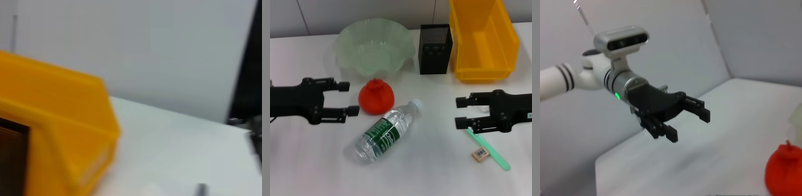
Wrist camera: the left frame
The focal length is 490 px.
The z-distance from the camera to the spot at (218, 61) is 33.3 in.
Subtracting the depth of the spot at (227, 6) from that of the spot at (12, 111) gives -14.2 in.
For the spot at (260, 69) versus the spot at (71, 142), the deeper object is the spot at (260, 69).
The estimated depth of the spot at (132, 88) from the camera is 34.7 in.
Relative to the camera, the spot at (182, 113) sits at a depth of 33.1 in.
